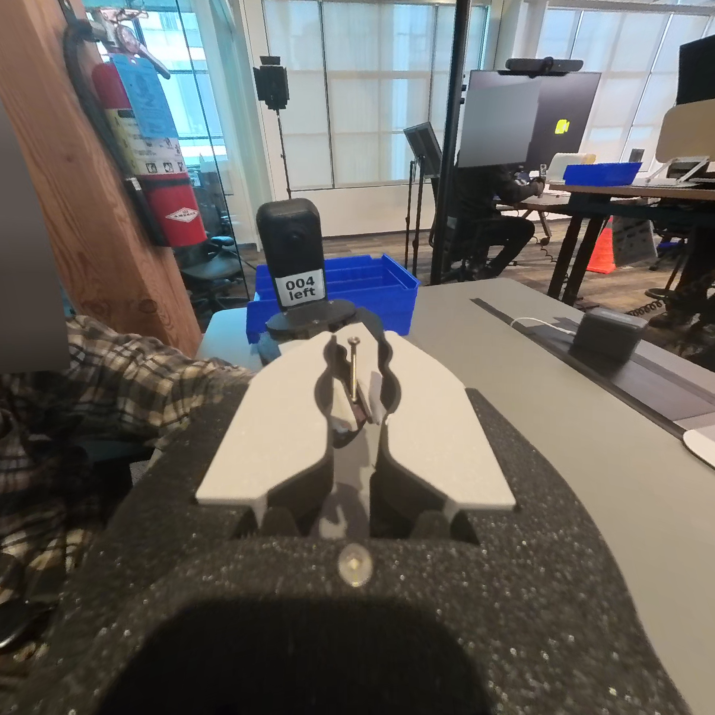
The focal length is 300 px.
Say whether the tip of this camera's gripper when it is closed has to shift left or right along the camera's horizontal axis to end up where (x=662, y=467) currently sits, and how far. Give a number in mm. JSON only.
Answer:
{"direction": "right", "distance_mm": 310}

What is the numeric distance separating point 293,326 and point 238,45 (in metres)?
4.84

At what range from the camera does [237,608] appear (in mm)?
44

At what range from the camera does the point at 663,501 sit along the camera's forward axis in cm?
27.5

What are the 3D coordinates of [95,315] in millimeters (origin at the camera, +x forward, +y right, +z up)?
(656, -573, 92)

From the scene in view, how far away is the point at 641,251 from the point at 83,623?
119.83 inches

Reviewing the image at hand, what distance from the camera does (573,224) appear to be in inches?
86.76

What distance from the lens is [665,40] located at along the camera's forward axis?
175.37 inches

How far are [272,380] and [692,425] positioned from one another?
1.619 feet

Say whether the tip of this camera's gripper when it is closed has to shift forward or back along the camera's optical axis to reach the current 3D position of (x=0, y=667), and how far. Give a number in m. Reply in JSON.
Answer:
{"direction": "forward", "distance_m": 0.071}

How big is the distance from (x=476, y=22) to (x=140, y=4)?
399.6 cm

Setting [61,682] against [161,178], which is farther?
[161,178]

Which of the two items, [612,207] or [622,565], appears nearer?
[622,565]

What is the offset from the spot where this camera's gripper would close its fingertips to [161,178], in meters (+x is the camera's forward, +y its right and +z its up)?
(0.447, -0.386, 0.343)

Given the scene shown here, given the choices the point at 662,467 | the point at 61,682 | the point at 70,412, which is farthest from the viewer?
the point at 70,412

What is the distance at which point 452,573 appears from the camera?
0.05 meters

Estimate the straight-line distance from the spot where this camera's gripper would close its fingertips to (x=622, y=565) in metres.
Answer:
0.28

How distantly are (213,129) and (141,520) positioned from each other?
4.96 metres

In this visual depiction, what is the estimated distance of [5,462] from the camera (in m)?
0.27

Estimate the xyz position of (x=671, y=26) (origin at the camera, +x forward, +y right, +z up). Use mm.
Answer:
(4371, 4572, 4827)

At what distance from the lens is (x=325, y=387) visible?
0.10 metres

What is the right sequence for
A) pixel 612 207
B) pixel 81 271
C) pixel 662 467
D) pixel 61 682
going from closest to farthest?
pixel 61 682, pixel 662 467, pixel 81 271, pixel 612 207

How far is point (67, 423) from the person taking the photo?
328 mm

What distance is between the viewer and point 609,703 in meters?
0.04

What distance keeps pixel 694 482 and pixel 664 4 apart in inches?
278.07

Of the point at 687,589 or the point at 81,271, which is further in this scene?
the point at 81,271

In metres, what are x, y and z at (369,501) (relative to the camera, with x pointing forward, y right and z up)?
(0.286, 0.011, -0.137)
